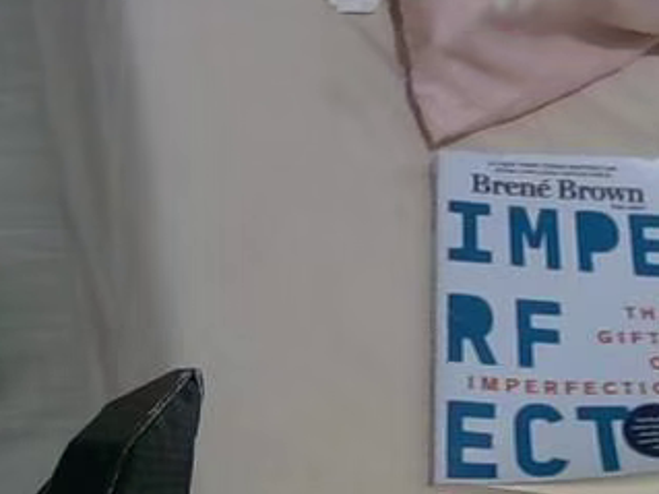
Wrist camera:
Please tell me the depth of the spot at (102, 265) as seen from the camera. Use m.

0.496 metres

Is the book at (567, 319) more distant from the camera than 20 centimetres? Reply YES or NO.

YES

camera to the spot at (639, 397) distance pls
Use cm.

43.1 centimetres

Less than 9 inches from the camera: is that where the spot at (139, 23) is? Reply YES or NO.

NO

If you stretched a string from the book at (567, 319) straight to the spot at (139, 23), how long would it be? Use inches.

11.6 inches

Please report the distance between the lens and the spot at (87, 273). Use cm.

52.6 centimetres

